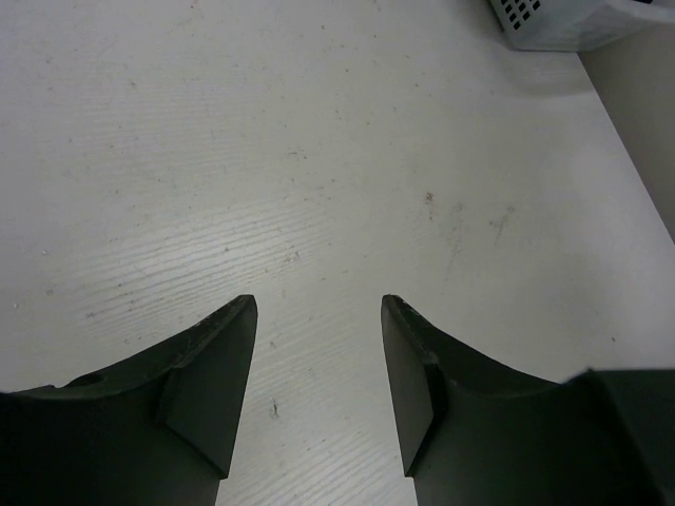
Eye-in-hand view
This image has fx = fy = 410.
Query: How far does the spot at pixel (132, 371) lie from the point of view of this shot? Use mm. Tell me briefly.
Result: It's about 80 millimeters away.
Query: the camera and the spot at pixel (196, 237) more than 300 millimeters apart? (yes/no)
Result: No.
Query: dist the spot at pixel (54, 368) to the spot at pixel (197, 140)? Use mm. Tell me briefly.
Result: It's about 143 millimeters.
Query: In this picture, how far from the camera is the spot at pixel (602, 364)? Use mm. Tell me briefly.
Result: The depth is 373 millimeters.
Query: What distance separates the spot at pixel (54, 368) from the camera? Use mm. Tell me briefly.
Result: 181 millimeters, roughly.
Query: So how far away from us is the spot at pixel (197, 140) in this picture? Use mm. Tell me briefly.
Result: It's about 245 millimeters away.
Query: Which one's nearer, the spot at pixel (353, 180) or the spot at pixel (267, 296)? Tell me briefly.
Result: Should be the spot at pixel (267, 296).
